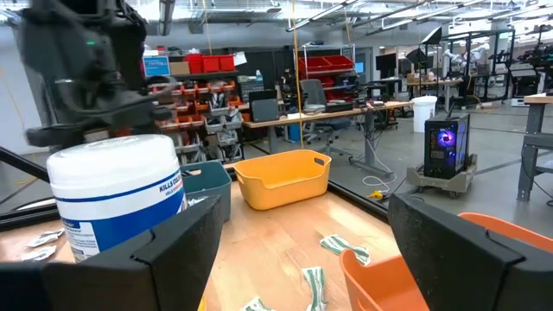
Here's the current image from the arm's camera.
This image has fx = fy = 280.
- Would the surface at (473, 205) be more than 1.6 metres from the camera in this shot?
(a) No
(b) Yes
- (b) Yes
- What is the Euclidean distance between the surface at (484, 192) and the surface at (150, 62)?
(a) 1.2 metres
(b) 2.8 metres
(c) 1.8 metres
- (b) 2.8 metres
- Estimate the true distance between the surface at (133, 255) and the surface at (390, 46).
(a) 5.7 metres
(b) 3.2 metres
- (a) 5.7 metres
- For this image, determine the depth of the surface at (150, 62).
(a) 2.0 metres
(b) 3.8 metres
- (a) 2.0 metres
- Compute the norm of the vector from the surface at (473, 205) to the surface at (298, 152).
(a) 0.4 metres
(b) 4.2 metres
(c) 0.9 metres
(d) 2.0 metres
- (d) 2.0 metres
- closest to cam between the surface at (133, 255) and the surface at (298, 152)?
(a) the surface at (298, 152)
(b) the surface at (133, 255)
- (b) the surface at (133, 255)
- What distance separates the surface at (390, 46) from the camera?
(a) 5.0 metres
(b) 25.6 metres
(c) 14.8 metres
(d) 8.6 metres
- (a) 5.0 metres
- Could you estimate how far the surface at (457, 26) is from the camera?
(a) 4.8 metres
(b) 1.2 metres
(c) 1.9 metres
(d) 3.0 metres
- (a) 4.8 metres
